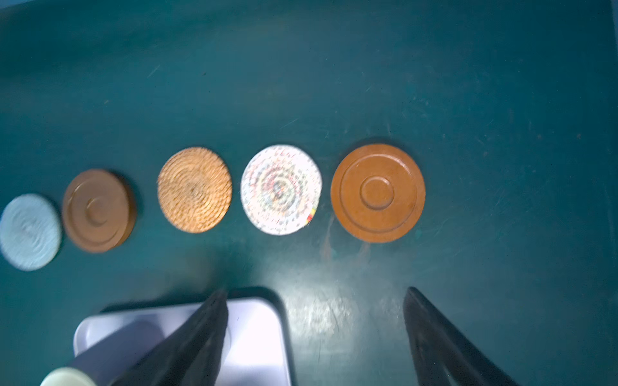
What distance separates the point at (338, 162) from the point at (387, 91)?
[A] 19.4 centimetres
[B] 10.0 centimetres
B
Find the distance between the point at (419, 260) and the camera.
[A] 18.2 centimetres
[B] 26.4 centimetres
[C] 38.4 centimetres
B
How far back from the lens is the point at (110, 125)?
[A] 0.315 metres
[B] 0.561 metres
A
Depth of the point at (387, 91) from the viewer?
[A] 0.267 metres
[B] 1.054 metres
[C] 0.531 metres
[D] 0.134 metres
A
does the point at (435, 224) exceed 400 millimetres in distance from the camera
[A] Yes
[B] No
B
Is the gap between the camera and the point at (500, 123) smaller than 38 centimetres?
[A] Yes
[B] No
A
